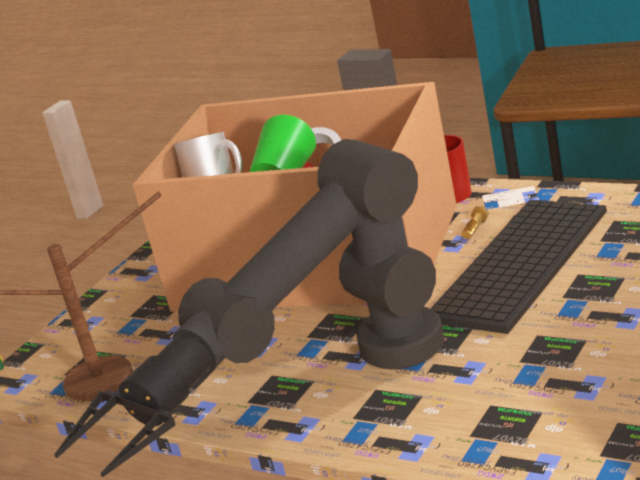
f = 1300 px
**Question:** What's the distance from my viewpoint to the spot at pixel [385, 90]?
(1) 2.06 m
(2) 0.50 m
(3) 0.25 m
(4) 1.02 m
**Answer:** 1

**Question:** Tell me the distance from the viewpoint to the spot at pixel [451, 412].
(1) 0.45 m
(2) 1.63 m
(3) 0.86 m
**Answer:** 2

**Question:** What's the spatial distance between the cup at [283, 144] and the card at [509, 198]?
(1) 0.29 m
(2) 0.41 m
**Answer:** 2

**Question:** Distance of the keyboard at [517, 265] relative to the spot at pixel [298, 218]?
(1) 0.39 m
(2) 0.20 m
(3) 0.10 m
**Answer:** 1

**Question:** Depth to the card at [509, 198], please.
(1) 1.17 m
(2) 2.12 m
**Answer:** 2

**Question:** I'd like the distance from the camera to the keyboard at [517, 265].
(1) 12.86 m
(2) 6.78 m
(3) 1.89 m
(4) 3.58 m
**Answer:** 3

**Question:** So is the bolt at [475, 221] further from the camera than 3 m, would you say?
(1) Yes
(2) No
**Answer:** 2

